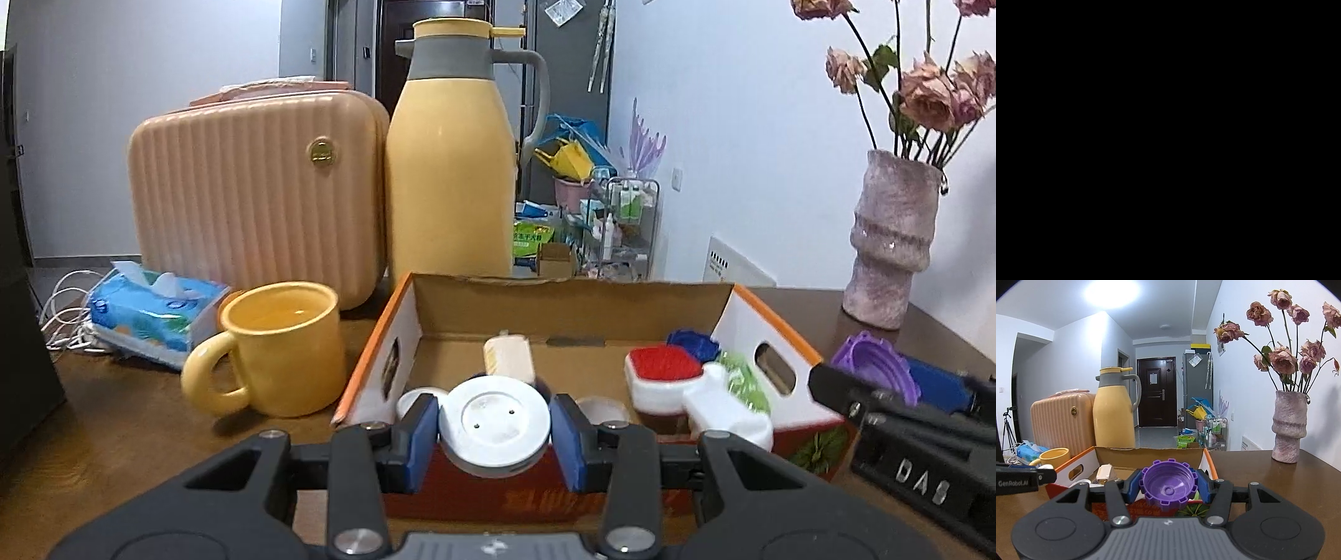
**which of point [1035, 423] and point [1164, 366] does the camera see from farther away**
point [1164, 366]

**How much distance separates the camera from the pink textured vase at [1289, 426]? Don't use digits.**
sixteen inches

**I want to know how far point [1075, 428] is from the camera. Don't use digits.**
nineteen inches

**Where along the depth axis is point [1252, 436], counting from the camera? Don't use digits.**
forty-eight inches

**I want to know how far point [1107, 461] is from the camera. Don't use digits.**
eighteen inches

**How far is point [1211, 333] from me, looking through this camera? Don't use digits.**
one hundred inches

